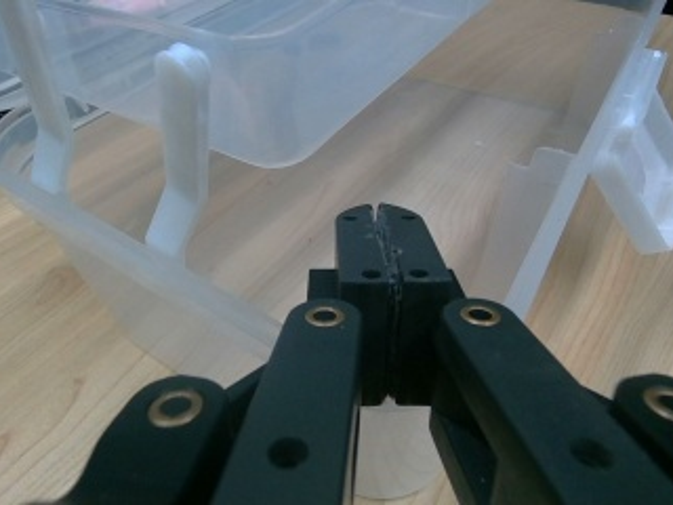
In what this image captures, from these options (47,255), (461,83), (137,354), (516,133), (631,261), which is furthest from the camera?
(461,83)

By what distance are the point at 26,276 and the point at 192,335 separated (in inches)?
5.46

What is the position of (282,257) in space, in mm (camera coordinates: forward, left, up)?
(253, 29, -3)

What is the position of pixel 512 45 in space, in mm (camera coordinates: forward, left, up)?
(431, -168, 198)

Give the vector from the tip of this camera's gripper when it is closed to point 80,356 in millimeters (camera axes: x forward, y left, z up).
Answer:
(104, 132, -47)

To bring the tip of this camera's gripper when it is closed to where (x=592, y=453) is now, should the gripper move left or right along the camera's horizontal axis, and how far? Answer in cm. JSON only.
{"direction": "right", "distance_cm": 1.8}

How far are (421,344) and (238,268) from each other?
6.96 inches

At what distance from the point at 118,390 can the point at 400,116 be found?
26.5cm

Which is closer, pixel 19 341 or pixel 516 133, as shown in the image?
pixel 19 341

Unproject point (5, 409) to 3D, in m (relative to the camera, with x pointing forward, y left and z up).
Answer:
(0.199, 0.144, -0.068)

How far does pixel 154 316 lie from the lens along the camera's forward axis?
19.1cm

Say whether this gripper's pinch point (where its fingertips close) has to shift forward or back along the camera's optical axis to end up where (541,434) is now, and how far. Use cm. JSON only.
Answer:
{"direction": "back", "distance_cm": 5.9}

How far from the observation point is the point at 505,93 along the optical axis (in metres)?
0.365

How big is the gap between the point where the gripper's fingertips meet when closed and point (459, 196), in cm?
18.4

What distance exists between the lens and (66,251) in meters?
0.266

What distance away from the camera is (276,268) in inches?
9.76

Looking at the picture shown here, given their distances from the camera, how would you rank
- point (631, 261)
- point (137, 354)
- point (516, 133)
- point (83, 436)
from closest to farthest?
point (83, 436), point (137, 354), point (631, 261), point (516, 133)

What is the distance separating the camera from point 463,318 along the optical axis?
0.076 metres

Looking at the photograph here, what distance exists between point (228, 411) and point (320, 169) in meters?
0.258

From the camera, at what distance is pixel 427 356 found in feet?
0.287

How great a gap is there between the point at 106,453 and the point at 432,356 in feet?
0.186

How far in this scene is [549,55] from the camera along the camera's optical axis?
412 mm

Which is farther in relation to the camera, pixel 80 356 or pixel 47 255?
pixel 47 255

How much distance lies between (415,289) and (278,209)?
206 mm

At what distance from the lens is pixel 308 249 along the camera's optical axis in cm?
25.6

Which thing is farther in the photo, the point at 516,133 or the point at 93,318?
the point at 516,133

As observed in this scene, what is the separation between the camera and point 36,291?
9.69 inches
